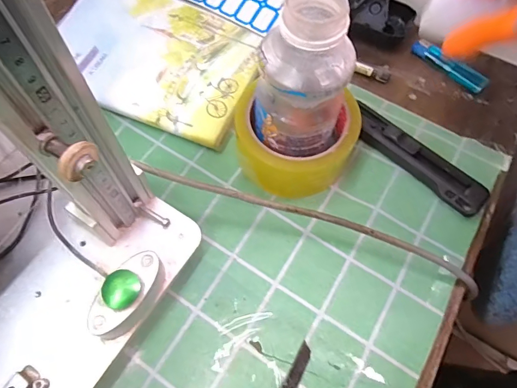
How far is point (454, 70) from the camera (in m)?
0.38
